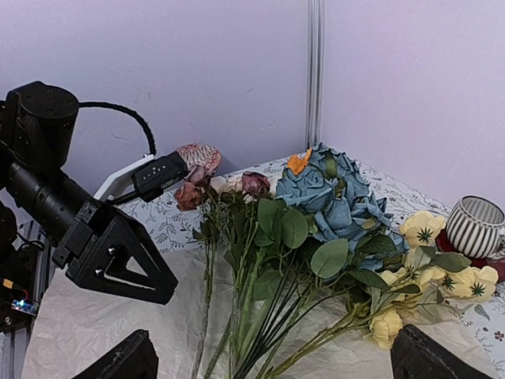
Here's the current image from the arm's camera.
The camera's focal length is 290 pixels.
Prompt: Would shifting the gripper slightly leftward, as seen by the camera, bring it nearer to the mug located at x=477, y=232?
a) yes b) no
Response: b)

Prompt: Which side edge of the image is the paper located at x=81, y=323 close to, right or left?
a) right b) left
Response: b)

